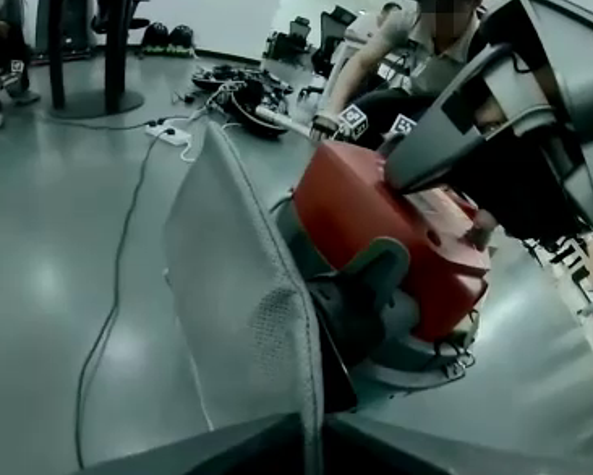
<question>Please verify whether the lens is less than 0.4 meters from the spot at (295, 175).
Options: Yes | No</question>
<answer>No</answer>
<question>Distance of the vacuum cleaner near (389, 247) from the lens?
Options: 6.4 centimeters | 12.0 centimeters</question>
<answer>12.0 centimeters</answer>
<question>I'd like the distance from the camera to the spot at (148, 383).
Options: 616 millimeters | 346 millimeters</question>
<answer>346 millimeters</answer>
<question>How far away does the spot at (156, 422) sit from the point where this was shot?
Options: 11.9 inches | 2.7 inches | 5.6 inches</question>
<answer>11.9 inches</answer>
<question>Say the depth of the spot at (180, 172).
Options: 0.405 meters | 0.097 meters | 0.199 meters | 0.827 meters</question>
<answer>0.827 meters</answer>
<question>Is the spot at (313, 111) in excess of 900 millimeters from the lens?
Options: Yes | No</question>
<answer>Yes</answer>
